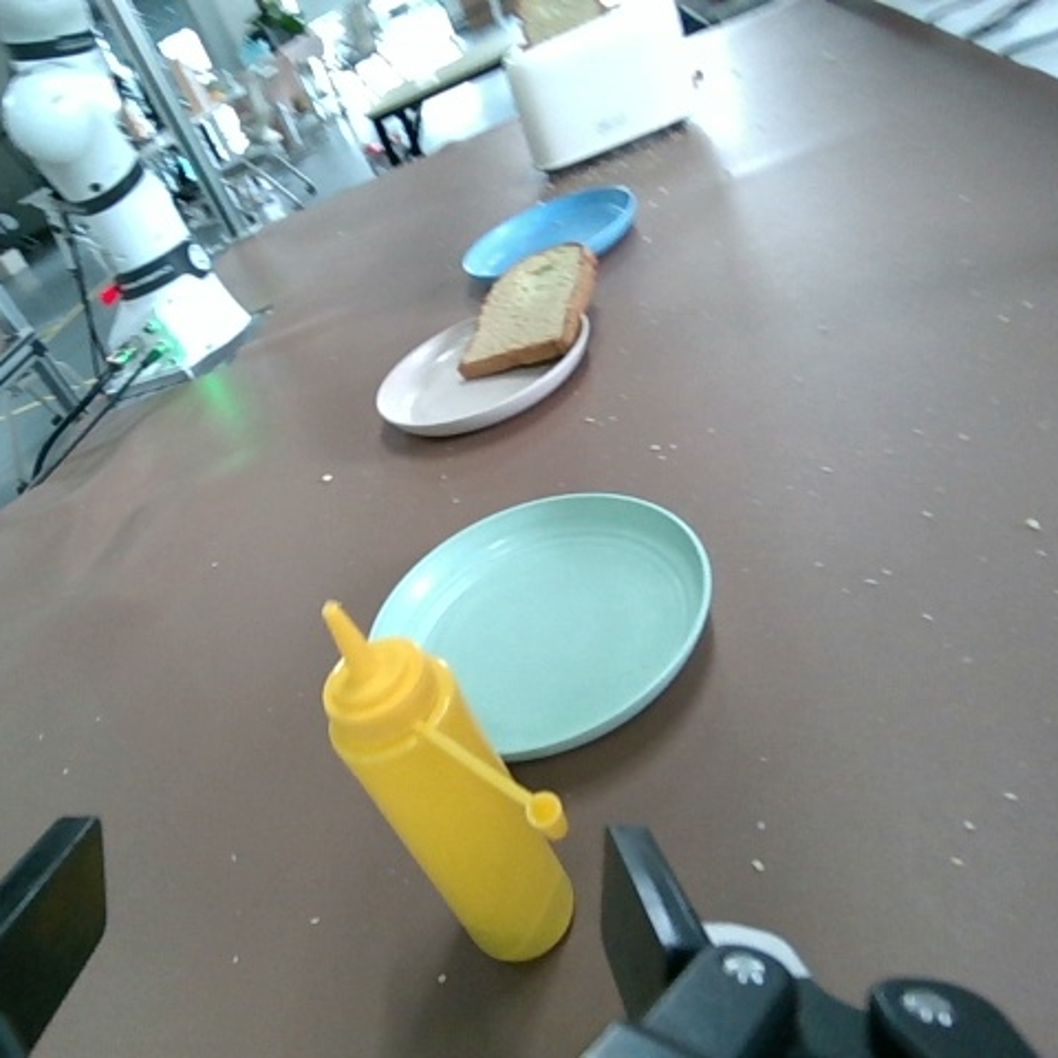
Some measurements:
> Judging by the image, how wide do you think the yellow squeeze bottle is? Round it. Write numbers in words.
Four centimetres.
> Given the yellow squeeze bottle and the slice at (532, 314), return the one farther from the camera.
The slice.
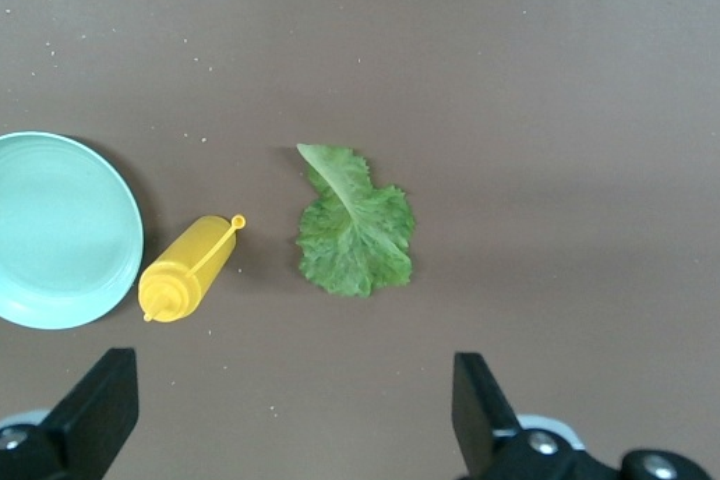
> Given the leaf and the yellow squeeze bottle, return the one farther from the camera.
The leaf.
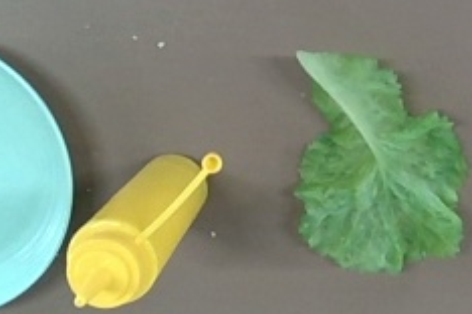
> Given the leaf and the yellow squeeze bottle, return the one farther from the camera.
The leaf.
